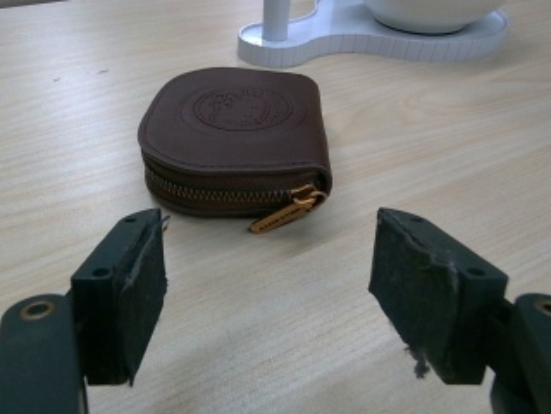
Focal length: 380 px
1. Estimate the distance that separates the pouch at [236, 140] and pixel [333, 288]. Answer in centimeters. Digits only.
7.3
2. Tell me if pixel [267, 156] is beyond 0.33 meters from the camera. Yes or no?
no
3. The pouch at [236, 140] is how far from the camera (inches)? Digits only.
6.4
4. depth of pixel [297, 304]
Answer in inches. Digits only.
5.4
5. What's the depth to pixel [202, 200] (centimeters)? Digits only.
15.6
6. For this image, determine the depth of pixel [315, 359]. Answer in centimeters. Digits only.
12.2
